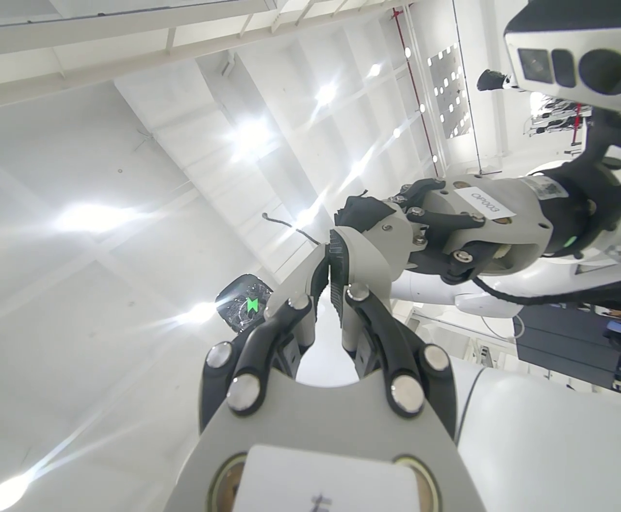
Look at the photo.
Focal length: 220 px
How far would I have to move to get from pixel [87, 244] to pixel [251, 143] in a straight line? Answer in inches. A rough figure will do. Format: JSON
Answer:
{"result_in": 78}
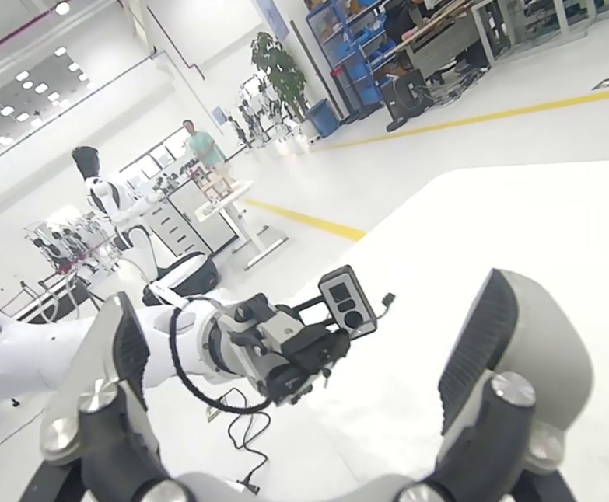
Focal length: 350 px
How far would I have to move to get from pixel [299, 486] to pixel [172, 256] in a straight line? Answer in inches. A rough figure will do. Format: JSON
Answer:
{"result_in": 144}
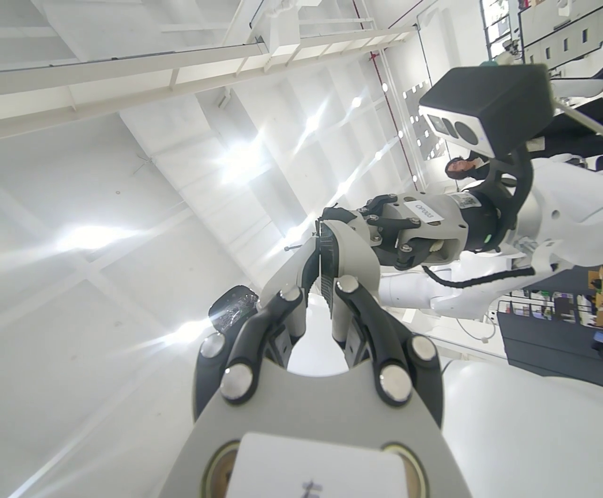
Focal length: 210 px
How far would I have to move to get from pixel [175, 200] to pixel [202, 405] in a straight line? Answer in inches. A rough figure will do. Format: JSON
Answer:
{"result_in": 127}
